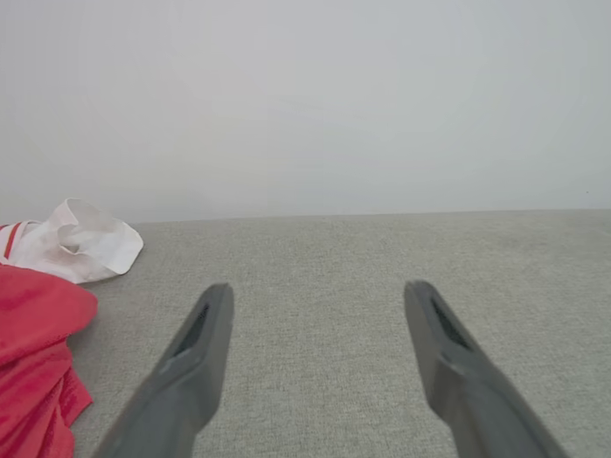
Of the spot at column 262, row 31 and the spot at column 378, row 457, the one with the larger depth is the spot at column 262, row 31.
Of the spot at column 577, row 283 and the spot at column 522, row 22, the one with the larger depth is the spot at column 522, row 22.
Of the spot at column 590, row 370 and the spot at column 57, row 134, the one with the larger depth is the spot at column 57, row 134.
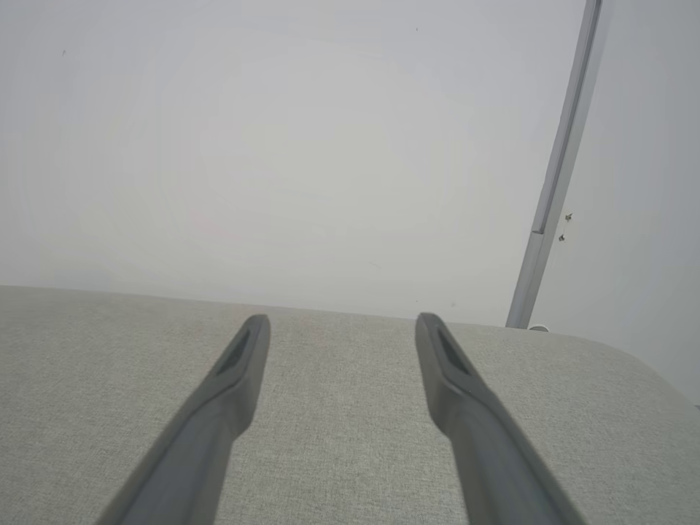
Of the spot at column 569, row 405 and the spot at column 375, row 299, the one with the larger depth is the spot at column 375, row 299.
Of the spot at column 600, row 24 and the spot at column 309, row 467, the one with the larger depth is the spot at column 600, row 24.
